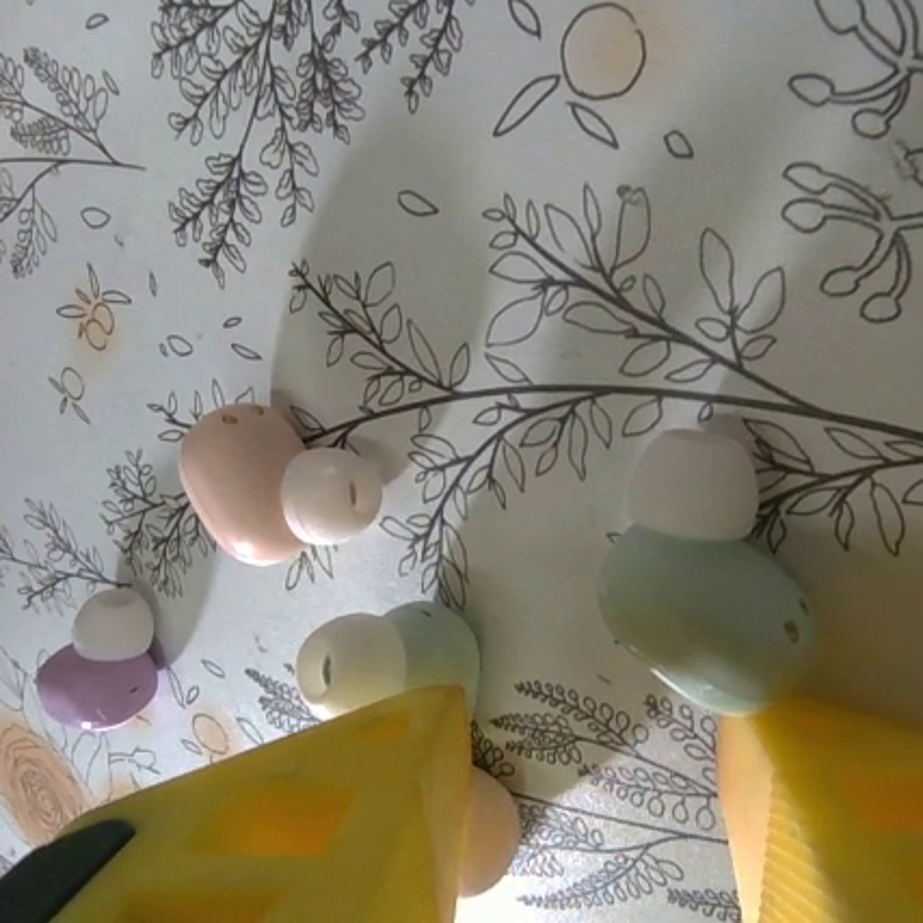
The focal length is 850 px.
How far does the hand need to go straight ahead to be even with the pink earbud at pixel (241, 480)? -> Approx. 2.1 cm.
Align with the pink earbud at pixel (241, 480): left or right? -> Left, that's it.
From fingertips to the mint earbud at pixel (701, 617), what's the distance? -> It measures 2.4 cm.
